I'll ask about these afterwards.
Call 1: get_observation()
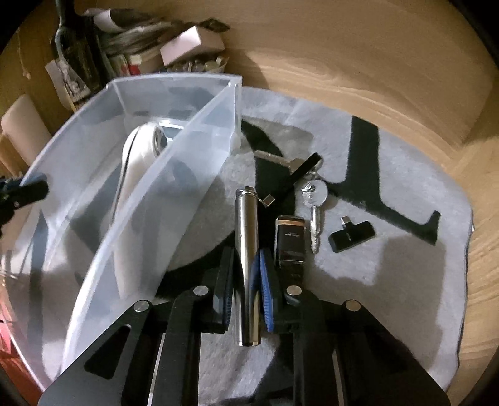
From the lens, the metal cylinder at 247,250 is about 4.5 inches away.
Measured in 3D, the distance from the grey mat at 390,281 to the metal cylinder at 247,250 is 5.1 inches.
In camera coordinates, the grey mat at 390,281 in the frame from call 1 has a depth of 4.8 inches.
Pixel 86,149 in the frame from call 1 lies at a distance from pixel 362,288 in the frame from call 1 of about 11.9 inches.
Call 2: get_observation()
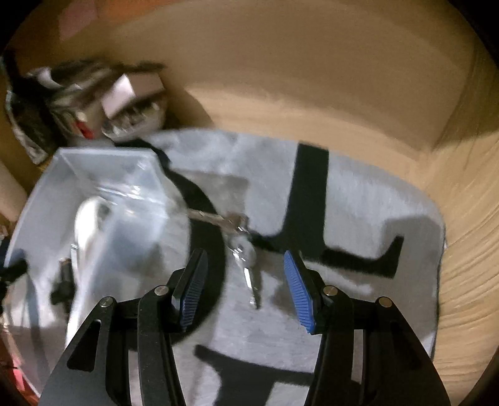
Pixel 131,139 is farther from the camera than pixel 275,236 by 1.8 inches.
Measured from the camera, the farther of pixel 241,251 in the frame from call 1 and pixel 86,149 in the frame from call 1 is pixel 86,149 in the frame from call 1.
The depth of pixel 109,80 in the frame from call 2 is 6.8 inches.
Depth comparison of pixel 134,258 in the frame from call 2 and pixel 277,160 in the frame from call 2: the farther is pixel 277,160 in the frame from call 2.
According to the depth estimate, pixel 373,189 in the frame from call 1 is 6.5 inches from the camera.
